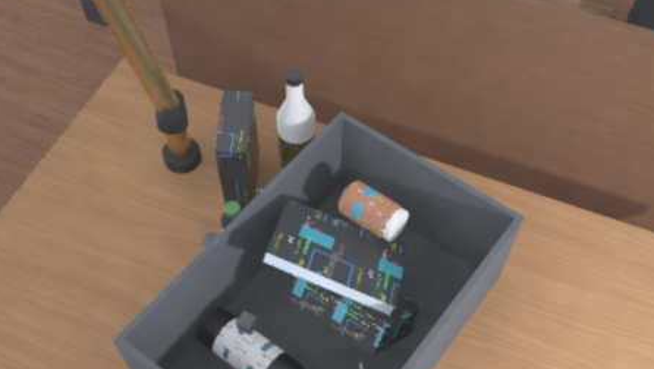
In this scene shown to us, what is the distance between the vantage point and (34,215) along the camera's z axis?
1546 mm

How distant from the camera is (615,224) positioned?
1.54 meters

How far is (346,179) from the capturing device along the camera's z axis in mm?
1559

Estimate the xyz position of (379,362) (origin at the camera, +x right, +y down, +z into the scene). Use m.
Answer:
(0.097, 0.332, 1.353)

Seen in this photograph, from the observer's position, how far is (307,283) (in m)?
1.26

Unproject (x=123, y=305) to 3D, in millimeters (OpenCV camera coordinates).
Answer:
(-395, 236, 1424)

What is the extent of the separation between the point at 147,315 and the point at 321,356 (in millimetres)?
353

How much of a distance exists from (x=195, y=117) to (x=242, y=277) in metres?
0.47

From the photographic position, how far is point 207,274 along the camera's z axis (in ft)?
4.19

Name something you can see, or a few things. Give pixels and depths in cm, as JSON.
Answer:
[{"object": "bottle", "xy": [294, 120], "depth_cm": 142.9}, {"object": "book", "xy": [336, 256], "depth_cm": 126.9}, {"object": "box", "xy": [238, 147], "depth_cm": 140.6}, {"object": "jar", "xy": [373, 211], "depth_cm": 132.9}]

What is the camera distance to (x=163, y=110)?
147.0cm

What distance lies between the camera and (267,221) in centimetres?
137.5

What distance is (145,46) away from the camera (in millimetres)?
1350
